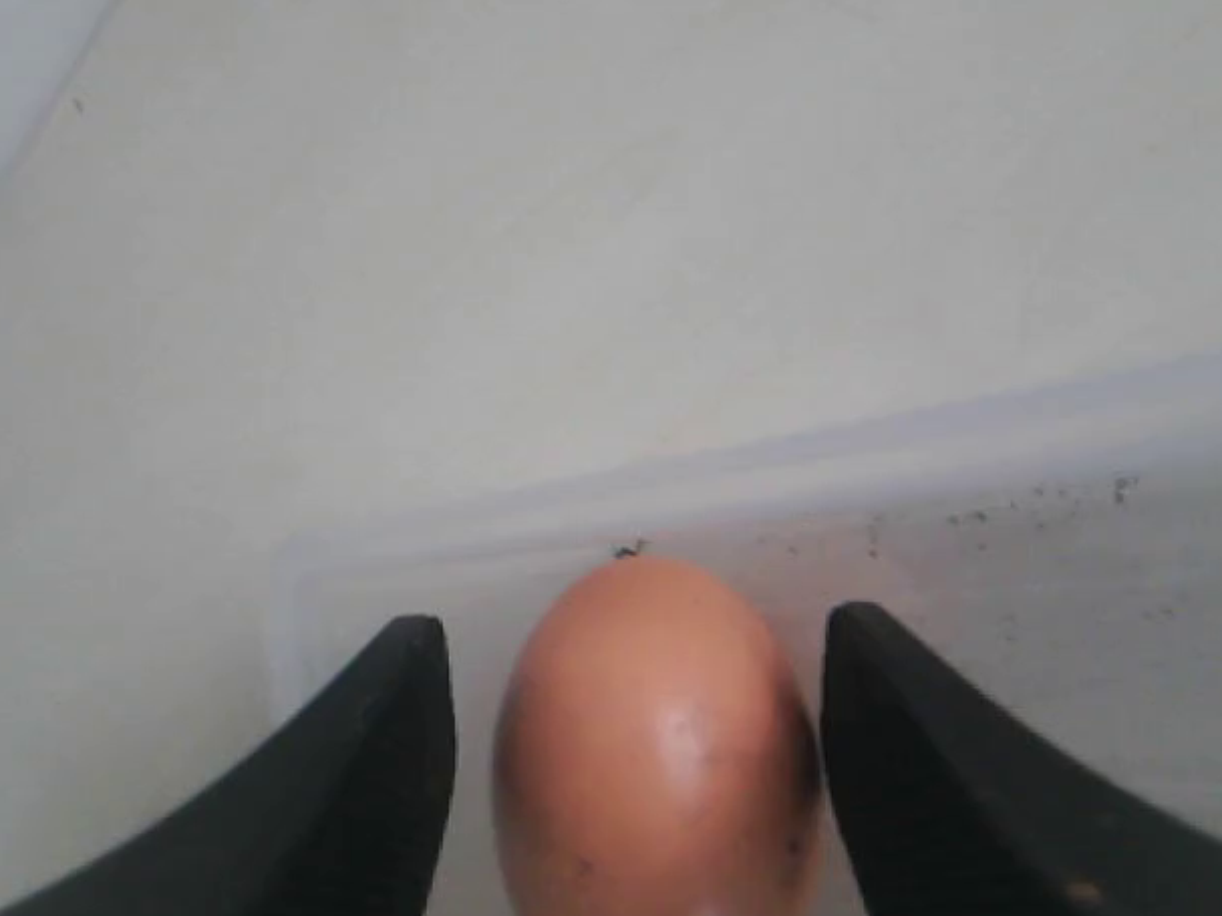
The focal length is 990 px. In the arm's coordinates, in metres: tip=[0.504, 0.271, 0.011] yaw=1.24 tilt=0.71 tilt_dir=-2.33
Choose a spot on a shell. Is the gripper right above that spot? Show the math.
Shell: pixel (653, 770)
Spot straight below the gripper: (633, 686)
Offset right in the image ~ 0.010 m
Offset up in the image ~ -0.003 m
Image right, in the arm's axes = (cos(yaw), sin(yaw)) = (cos(1.24), sin(1.24)) = (0.325, 0.946)
Image up, in the arm's axes = (-sin(yaw), cos(yaw)) = (-0.946, 0.325)
Move = offset right * image right + offset up * image up = 0.010 * (0.325, 0.946) + (-0.003) * (-0.946, 0.325) = (0.006, 0.008) m
Target = tip + move = (0.504, 0.271) + (0.006, 0.008) = (0.510, 0.279) m
Length of the move = sqrt(0.006**2 + 0.008**2) = 0.010 m
Lined up (within 0.02 m)? 0.010 < 0.02, so yes
